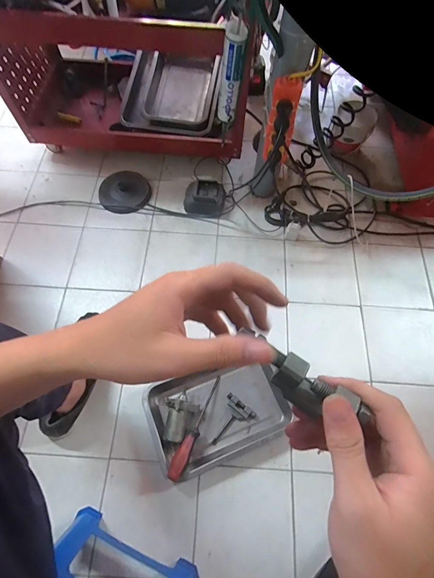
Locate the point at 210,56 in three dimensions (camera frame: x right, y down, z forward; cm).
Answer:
(-2.0, -71.1, 97.4)

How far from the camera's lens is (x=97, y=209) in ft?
3.155

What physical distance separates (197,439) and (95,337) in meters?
0.585

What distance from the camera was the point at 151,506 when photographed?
2.181ft

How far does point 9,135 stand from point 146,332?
45.96 inches

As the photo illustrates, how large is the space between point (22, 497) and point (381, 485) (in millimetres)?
355

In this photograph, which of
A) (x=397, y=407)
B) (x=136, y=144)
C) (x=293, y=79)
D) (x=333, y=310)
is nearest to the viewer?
(x=397, y=407)

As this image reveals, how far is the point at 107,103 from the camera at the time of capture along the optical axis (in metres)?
1.036

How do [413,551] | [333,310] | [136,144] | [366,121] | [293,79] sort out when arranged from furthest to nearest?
1. [136,144]
2. [366,121]
3. [333,310]
4. [293,79]
5. [413,551]

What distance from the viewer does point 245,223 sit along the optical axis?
0.949m

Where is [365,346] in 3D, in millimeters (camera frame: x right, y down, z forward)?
(373, 144, 803)

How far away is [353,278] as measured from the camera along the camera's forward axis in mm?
877

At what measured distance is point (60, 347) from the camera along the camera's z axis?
21.3 centimetres

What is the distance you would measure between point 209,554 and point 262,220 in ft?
2.663

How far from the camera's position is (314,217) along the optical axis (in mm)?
940

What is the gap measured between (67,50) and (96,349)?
54.10 inches

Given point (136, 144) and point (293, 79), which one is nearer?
point (293, 79)

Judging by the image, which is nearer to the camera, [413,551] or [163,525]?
[413,551]

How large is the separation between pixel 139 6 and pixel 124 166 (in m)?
0.396

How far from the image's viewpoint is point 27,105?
930 millimetres

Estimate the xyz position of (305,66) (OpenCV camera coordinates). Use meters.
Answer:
(0.179, -0.447, 0.641)

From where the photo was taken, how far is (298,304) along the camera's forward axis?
84.1cm

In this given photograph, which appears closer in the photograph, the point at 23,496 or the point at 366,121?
the point at 23,496
